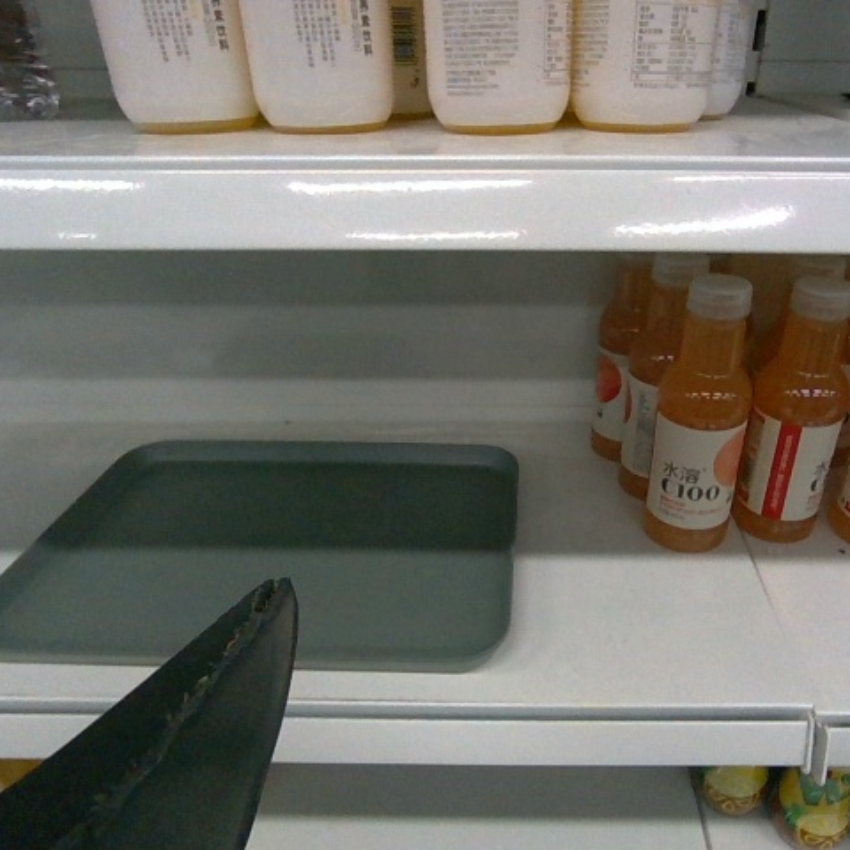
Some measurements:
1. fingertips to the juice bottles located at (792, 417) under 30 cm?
no
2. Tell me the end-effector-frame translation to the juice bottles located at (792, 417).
17.7 cm right, 16.3 cm down, 35.8 cm forward
